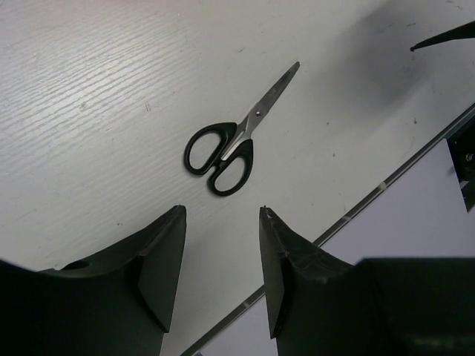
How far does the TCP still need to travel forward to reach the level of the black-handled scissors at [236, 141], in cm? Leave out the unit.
11.9

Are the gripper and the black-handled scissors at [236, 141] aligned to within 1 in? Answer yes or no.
no

